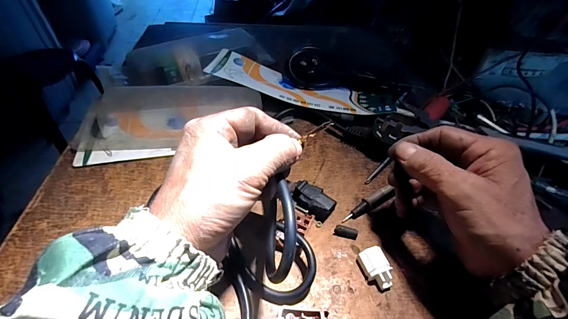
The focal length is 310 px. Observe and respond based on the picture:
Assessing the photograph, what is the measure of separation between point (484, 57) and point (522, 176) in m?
0.353

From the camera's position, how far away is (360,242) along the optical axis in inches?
11.35

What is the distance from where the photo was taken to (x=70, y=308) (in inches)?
5.42

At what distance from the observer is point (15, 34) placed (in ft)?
4.600

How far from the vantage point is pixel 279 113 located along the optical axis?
0.389 m

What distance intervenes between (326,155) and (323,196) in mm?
71

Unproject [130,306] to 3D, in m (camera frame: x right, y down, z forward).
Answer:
(-0.072, 0.069, 0.146)

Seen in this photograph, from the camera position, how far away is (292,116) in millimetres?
399

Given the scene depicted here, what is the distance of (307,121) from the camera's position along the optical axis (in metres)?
0.400

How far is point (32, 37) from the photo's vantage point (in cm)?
150.3

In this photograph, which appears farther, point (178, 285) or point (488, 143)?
point (488, 143)

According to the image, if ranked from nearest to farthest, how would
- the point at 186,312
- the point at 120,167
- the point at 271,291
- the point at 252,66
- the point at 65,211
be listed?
the point at 186,312 → the point at 271,291 → the point at 65,211 → the point at 120,167 → the point at 252,66

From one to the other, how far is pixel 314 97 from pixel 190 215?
0.936 ft

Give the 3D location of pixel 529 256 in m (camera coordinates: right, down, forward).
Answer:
(0.149, 0.059, 0.187)

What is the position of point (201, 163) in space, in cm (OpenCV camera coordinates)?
(-5.1, 0.2, 19.1)

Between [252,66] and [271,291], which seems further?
[252,66]

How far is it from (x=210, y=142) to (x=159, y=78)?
267mm

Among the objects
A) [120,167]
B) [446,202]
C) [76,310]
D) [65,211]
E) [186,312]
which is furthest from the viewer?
[120,167]

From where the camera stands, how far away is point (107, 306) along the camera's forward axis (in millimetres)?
143

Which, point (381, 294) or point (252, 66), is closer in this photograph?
point (381, 294)

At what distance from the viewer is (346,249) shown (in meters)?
0.283

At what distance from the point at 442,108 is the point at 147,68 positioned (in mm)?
385

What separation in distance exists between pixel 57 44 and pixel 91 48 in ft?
1.180
